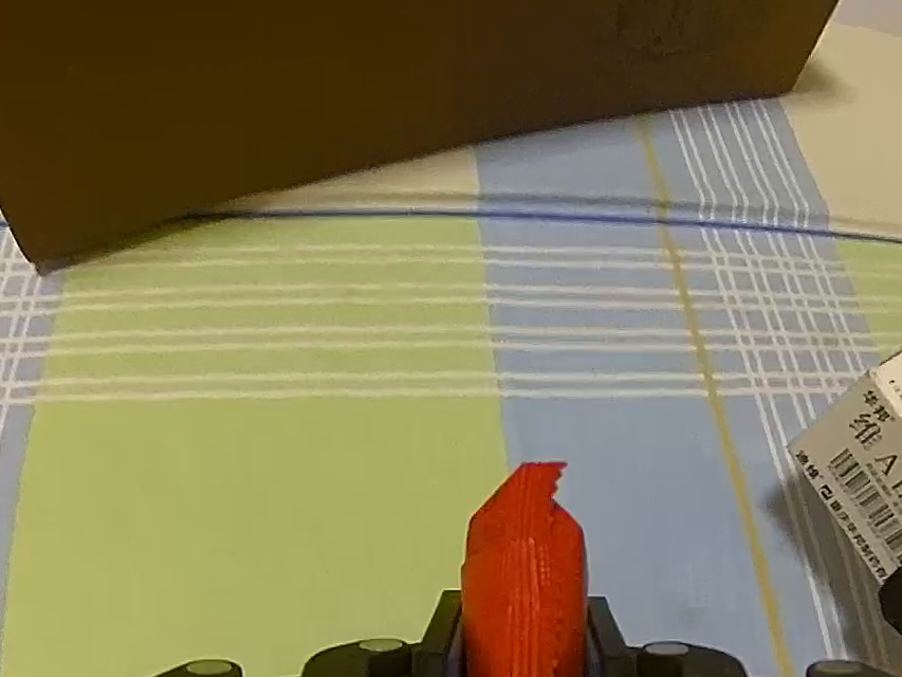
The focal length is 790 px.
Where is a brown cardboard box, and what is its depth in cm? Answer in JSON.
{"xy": [392, 37], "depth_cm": 22.3}
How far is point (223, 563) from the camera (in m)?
0.199
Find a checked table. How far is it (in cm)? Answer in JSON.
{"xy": [234, 439], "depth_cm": 21.8}
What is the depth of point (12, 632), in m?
0.177
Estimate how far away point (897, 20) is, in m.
0.420
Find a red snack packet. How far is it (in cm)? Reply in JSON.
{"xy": [525, 608], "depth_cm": 12.5}
